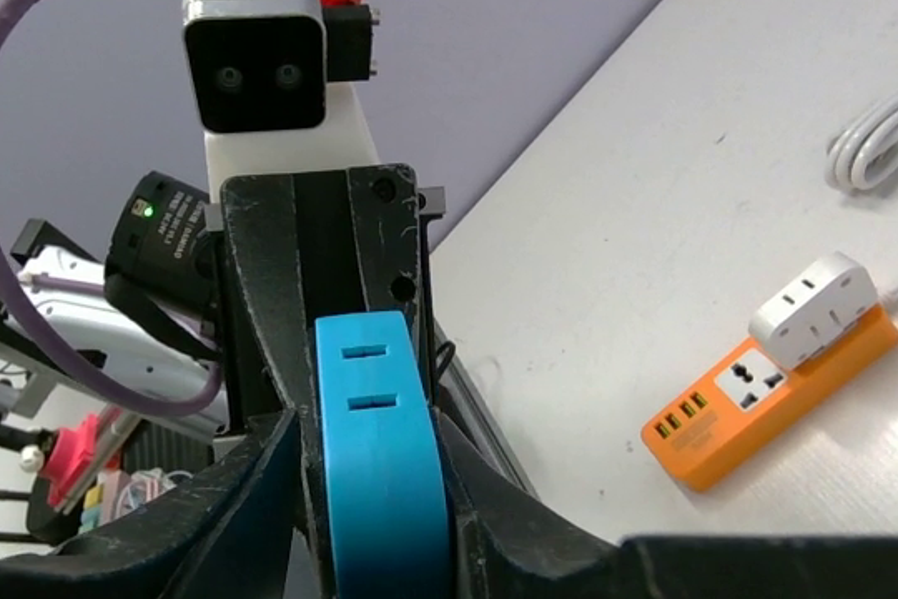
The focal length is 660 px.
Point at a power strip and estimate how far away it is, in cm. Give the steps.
Location: (747, 398)
Opposite edges: (739, 344), (797, 419)
Size in pixels = √((797 - 739)² + (419 - 344)²) = 95 px
Real size ≈ 5.8 cm
Distance from the camera = focal length · real size / size in pixels = 660 · 5.8 / 95 = 40.3 cm
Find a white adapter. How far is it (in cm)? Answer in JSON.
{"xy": [822, 305], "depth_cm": 36.1}
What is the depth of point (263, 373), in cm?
20.3
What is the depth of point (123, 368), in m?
0.492
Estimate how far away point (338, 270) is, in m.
0.191
